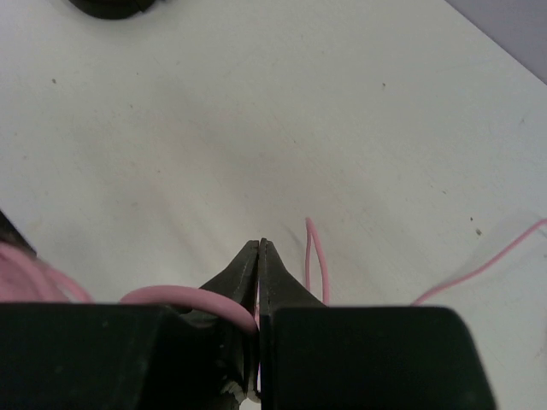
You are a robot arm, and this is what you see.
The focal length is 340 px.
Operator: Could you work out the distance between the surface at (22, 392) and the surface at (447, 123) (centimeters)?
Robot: around 45.6 centimeters
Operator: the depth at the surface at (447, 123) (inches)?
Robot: around 15.8 inches
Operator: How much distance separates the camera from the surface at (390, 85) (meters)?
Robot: around 0.417 meters
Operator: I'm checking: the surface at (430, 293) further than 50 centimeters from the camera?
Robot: no
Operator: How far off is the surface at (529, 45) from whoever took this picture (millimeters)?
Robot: around 414 millimeters
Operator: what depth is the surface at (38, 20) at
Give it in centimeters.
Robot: around 43.6 centimeters
